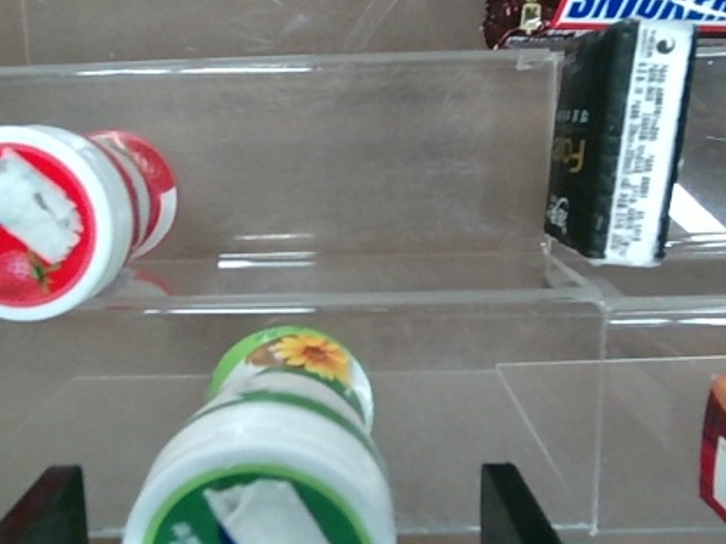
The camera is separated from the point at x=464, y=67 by 0.256 m.
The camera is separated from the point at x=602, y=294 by 0.218 m.
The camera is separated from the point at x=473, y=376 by 0.219 m.
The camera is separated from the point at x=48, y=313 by 0.184 m.
